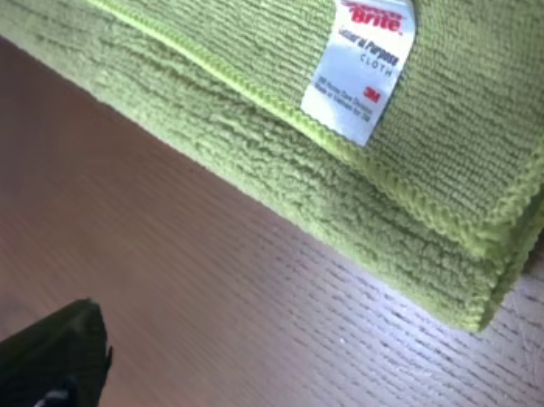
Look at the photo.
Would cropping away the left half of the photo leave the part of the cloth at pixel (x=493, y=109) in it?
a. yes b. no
a
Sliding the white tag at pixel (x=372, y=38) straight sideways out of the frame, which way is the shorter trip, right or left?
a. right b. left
a
